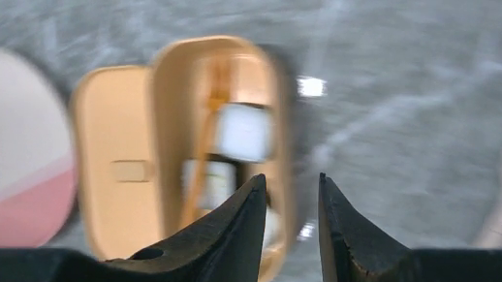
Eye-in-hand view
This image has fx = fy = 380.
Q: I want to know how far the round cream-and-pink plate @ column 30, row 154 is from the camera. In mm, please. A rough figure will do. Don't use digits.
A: Three hundred seventy-one millimetres.
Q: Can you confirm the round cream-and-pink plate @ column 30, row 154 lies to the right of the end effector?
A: No.
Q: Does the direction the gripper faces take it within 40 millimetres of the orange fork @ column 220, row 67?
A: No.
